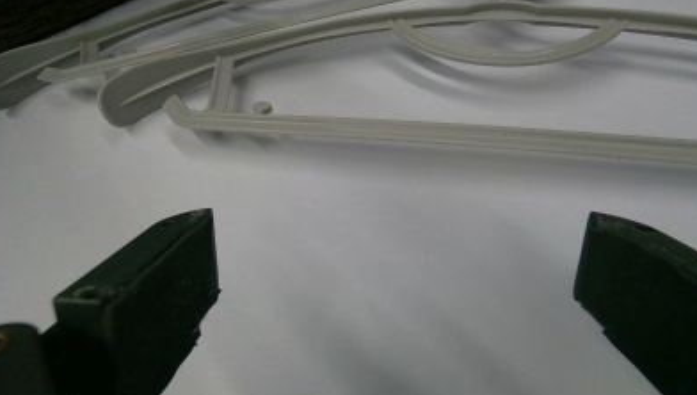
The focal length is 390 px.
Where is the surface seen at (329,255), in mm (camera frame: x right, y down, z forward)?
(-8, 24, 160)

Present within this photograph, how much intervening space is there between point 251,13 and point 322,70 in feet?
0.341

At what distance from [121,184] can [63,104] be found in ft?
0.341

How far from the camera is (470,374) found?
0.410ft

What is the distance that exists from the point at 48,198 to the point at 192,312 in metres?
0.184

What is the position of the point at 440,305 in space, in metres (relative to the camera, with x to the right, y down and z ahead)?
(0.033, 0.039, 0.140)

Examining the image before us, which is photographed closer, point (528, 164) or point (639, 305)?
point (639, 305)

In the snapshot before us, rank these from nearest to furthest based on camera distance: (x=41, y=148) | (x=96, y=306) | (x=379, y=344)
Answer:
1. (x=96, y=306)
2. (x=379, y=344)
3. (x=41, y=148)

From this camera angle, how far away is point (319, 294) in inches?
5.92

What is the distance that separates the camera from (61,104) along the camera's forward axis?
0.258 meters

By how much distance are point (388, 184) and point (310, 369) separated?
0.278 ft

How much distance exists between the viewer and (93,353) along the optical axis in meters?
0.056

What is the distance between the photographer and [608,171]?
164 millimetres

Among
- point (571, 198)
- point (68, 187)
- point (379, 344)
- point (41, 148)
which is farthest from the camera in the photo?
point (41, 148)

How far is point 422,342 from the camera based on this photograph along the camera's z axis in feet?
0.438

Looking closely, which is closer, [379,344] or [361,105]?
[379,344]

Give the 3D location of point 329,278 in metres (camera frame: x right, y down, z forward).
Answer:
(-0.007, 0.032, 0.154)

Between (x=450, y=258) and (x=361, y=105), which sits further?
(x=361, y=105)

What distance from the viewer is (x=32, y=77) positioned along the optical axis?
258 millimetres

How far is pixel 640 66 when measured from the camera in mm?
201

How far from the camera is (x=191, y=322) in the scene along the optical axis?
76 millimetres

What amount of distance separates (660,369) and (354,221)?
0.116 meters

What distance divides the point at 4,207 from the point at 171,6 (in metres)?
0.179
